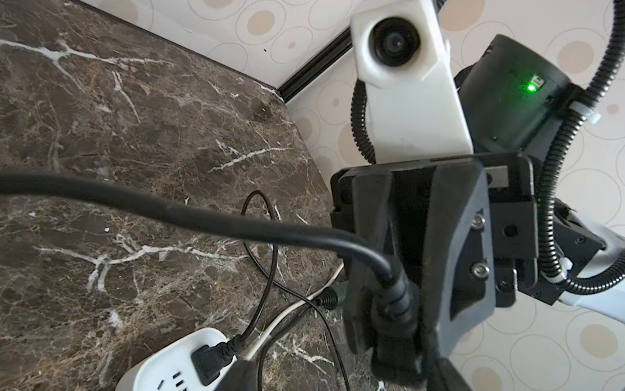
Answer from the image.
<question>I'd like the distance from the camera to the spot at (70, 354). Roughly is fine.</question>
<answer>about 26 cm</answer>
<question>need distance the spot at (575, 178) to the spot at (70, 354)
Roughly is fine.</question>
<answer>about 77 cm</answer>
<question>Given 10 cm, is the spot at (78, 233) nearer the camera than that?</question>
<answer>nope</answer>
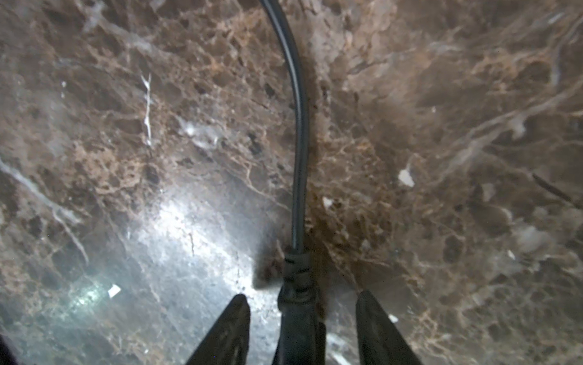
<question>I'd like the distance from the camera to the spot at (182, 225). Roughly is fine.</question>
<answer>about 11 cm</answer>
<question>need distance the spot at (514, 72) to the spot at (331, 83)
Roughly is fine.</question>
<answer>about 6 cm</answer>
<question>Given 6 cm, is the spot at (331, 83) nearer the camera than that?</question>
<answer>nope</answer>
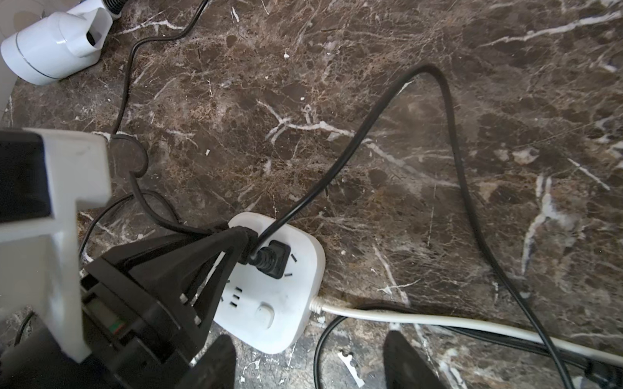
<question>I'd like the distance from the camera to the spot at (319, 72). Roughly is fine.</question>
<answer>about 28 cm</answer>
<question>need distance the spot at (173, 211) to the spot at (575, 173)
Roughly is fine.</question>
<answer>about 37 cm</answer>
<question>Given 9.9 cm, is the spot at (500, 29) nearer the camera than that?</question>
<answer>nope</answer>
